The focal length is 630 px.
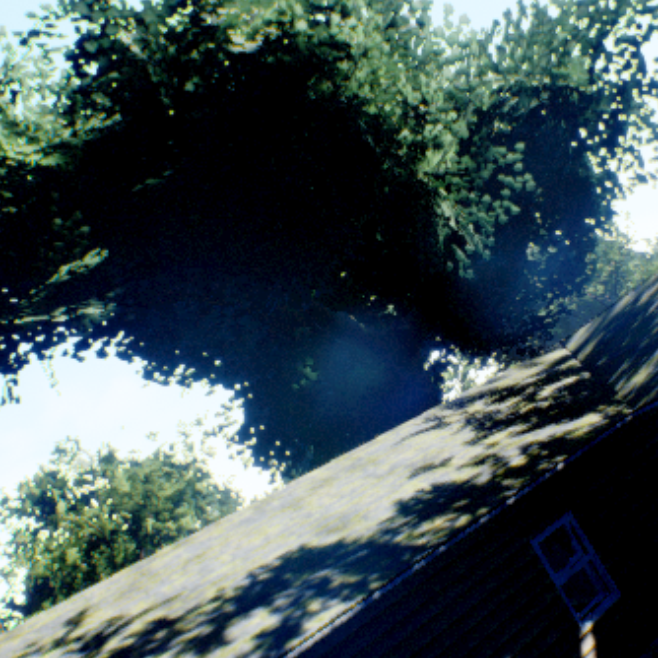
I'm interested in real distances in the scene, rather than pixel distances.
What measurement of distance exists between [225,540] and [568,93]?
1967cm

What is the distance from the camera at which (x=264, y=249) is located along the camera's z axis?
23.6 m

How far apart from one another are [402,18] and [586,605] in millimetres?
17781

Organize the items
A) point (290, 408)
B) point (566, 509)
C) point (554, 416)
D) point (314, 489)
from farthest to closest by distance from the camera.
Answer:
point (290, 408) > point (314, 489) > point (554, 416) > point (566, 509)

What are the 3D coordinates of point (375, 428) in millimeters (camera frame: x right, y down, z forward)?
(1979, 3944, 25061)

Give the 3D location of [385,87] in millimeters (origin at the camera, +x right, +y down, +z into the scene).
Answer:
(1710, -6934, 18091)

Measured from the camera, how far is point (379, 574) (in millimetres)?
8020

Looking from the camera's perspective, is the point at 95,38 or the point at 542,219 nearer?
the point at 95,38

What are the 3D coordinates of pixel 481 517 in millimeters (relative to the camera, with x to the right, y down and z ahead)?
(2136, 2605, 8482)

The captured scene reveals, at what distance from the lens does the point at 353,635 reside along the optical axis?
28.4 ft

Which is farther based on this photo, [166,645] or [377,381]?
[377,381]

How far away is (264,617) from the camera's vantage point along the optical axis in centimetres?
823

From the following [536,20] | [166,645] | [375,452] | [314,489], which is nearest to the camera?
[166,645]

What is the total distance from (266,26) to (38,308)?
10151 millimetres

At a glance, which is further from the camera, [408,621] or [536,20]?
[536,20]

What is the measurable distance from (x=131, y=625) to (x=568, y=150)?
22.4 m

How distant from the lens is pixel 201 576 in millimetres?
10823

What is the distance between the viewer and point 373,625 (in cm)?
876

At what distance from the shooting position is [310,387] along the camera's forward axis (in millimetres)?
27654

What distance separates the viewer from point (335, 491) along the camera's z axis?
12.5 m

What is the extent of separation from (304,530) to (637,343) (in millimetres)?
7573

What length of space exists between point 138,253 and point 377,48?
30.9ft

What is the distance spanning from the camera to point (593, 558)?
1011 centimetres
